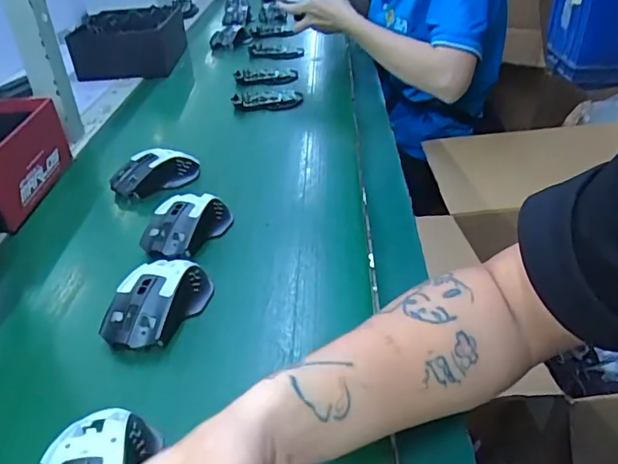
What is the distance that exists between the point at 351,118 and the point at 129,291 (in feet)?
1.823

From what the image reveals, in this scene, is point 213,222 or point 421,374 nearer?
point 421,374

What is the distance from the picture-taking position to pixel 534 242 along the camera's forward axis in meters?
0.321

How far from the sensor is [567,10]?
2.125 metres

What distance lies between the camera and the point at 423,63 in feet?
2.654

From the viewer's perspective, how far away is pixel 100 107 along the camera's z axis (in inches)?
34.44

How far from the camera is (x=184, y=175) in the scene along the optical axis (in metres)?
0.661

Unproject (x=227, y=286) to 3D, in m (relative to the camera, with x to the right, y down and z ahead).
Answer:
(-0.077, 0.051, 0.492)

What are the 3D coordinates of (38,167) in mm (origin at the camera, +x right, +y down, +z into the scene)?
(-332, -79, 639)

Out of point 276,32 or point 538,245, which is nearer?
point 538,245

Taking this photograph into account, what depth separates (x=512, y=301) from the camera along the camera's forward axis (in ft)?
1.148

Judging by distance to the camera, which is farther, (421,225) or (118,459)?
(421,225)

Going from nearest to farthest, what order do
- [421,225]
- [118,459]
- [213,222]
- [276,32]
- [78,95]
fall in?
[118,459] → [213,222] → [421,225] → [78,95] → [276,32]

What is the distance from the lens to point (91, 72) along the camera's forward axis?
101.4 cm

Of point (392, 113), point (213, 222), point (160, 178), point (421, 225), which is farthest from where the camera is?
point (392, 113)

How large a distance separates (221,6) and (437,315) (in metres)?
1.355

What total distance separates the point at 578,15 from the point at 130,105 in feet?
6.475

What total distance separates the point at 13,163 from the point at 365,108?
516 mm

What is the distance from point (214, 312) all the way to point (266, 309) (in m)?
0.046

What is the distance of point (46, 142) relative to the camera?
66.1 centimetres

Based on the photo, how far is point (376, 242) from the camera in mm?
554

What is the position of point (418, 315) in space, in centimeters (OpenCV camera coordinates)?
(7.2, 5.5, 34.2)

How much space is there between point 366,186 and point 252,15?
96.7cm
